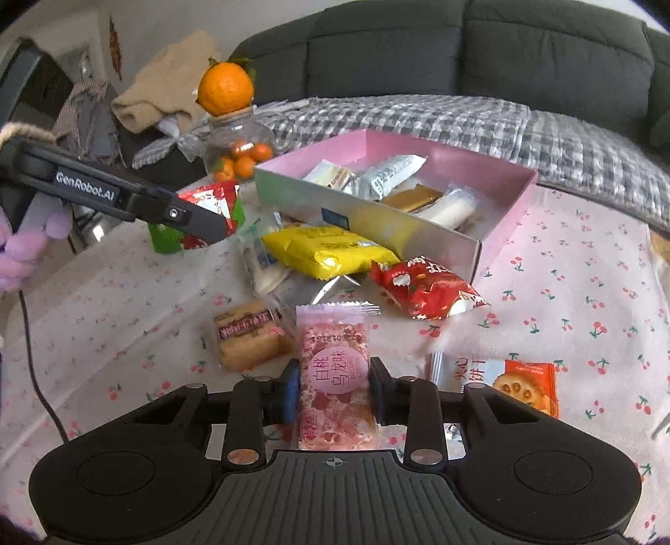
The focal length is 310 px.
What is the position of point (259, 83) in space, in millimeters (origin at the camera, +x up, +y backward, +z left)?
(884, -1101, 329)

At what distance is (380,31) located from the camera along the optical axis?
775 millimetres

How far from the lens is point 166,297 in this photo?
0.855ft

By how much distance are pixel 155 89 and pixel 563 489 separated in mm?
1413

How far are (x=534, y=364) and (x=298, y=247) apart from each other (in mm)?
156

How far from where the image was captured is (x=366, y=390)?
0.399ft

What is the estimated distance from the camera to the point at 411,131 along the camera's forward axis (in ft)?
1.348

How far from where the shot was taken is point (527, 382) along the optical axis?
0.133 m

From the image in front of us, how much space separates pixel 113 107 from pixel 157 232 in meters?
1.202

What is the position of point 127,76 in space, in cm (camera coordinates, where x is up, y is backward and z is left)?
(219.6, -209.6, 215.3)

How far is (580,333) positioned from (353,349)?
159mm

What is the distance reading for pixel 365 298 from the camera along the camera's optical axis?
0.217 m

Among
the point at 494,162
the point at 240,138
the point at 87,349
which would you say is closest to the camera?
the point at 87,349

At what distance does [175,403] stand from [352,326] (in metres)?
0.088

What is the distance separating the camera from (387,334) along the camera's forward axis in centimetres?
19.1

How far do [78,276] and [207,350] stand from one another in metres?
0.329

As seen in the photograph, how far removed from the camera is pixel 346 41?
2.794 ft

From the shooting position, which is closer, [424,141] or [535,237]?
[535,237]

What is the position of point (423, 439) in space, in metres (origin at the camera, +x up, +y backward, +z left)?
(-0.034, -0.063, -0.020)

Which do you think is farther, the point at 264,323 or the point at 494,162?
the point at 494,162

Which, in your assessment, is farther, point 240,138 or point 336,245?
point 240,138

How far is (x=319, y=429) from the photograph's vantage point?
11.3 centimetres

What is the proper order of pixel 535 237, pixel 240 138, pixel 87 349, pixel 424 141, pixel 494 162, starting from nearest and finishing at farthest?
1. pixel 87 349
2. pixel 535 237
3. pixel 494 162
4. pixel 424 141
5. pixel 240 138
